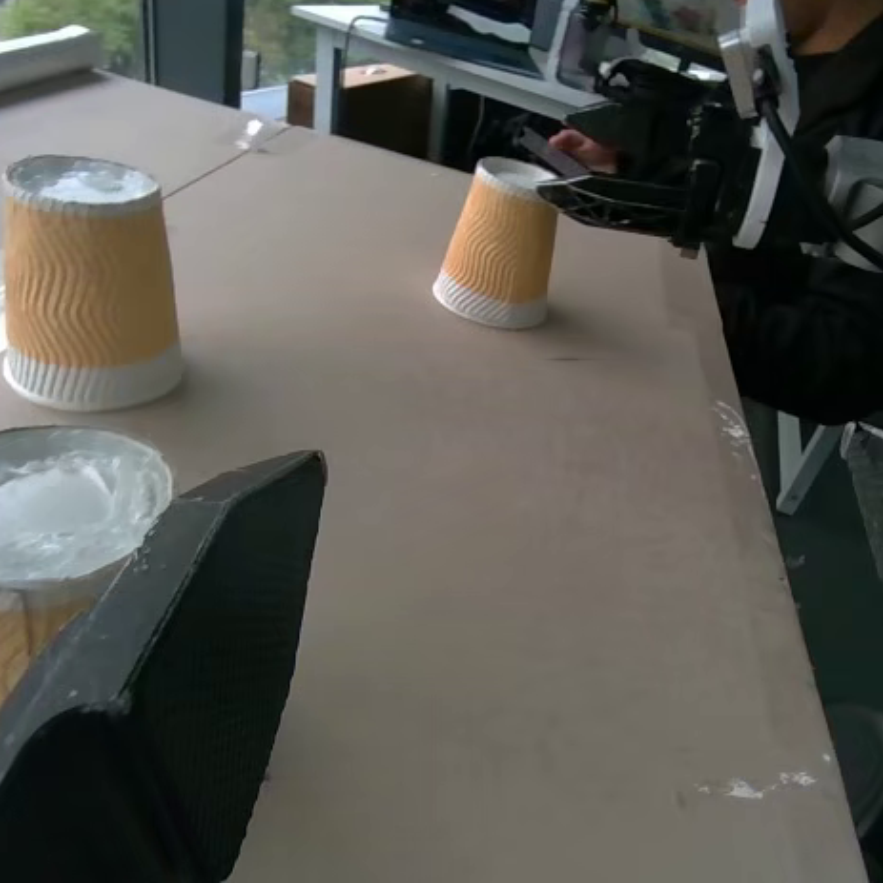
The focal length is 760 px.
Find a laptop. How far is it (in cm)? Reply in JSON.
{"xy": [464, 14], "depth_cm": 139.2}
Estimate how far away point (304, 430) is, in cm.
32.7
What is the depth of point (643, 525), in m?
0.334
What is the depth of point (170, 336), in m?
0.322
